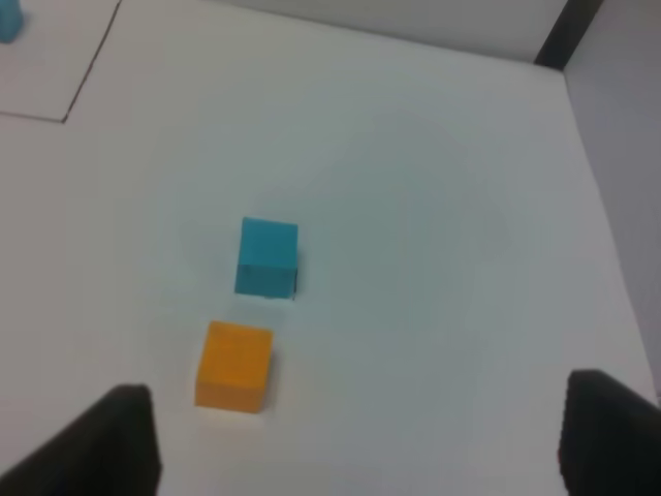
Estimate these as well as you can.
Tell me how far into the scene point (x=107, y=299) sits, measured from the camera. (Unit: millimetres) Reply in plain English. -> The distance between the lens and point (x=107, y=299) is 428 millimetres.
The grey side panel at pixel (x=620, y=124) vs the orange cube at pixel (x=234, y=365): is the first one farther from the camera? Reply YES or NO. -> YES
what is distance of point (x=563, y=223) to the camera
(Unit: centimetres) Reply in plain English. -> Seen from the camera, point (x=563, y=223) lies at a depth of 55.0 centimetres.
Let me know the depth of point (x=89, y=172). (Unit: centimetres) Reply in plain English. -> From where the picture was taken, point (x=89, y=172) is about 49.3 centimetres away.
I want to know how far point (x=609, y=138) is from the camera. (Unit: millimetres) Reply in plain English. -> The estimated depth of point (x=609, y=138) from the camera is 582 millimetres.
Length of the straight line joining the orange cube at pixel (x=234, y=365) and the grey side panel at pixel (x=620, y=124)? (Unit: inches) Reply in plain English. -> distance from the orange cube at pixel (x=234, y=365) to the grey side panel at pixel (x=620, y=124) is roughly 16.4 inches
